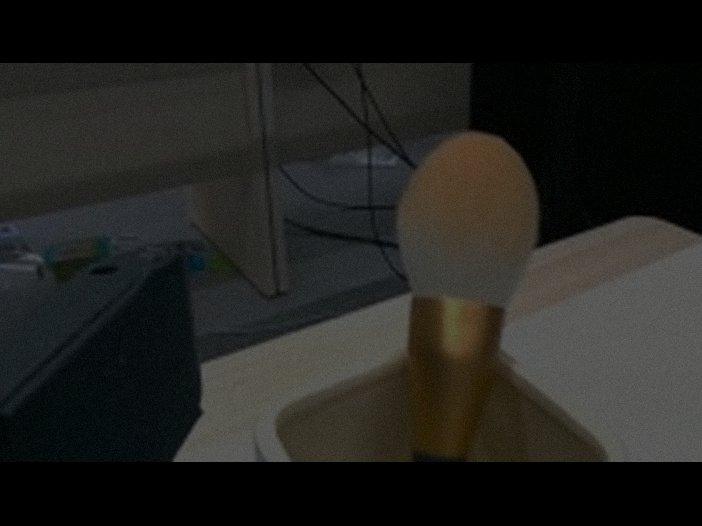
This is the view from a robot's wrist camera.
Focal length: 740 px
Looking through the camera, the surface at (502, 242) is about 8.6 inches away.
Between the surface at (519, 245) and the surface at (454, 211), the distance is 0.9 inches.
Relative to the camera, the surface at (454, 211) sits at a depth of 8.6 inches.
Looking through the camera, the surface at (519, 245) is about 8.7 inches away.
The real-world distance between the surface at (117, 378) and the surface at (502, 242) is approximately 6.1 inches.
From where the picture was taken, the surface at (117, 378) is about 3.2 inches away.
